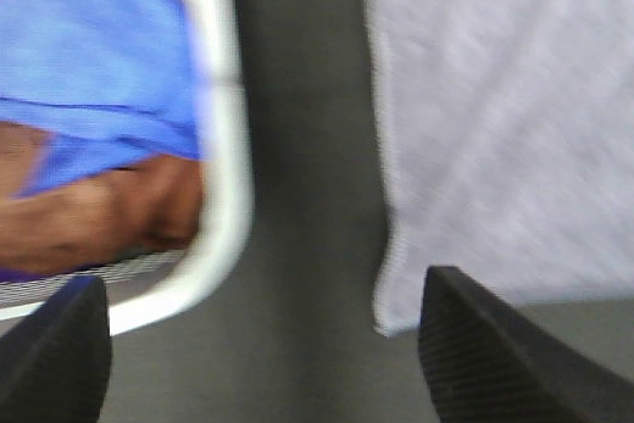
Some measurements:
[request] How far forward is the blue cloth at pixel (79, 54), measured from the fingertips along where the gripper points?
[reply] The forward distance from the fingertips along the gripper's pointing direction to the blue cloth at pixel (79, 54) is 26.5 centimetres.
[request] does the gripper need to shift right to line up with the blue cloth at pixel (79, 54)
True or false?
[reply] false
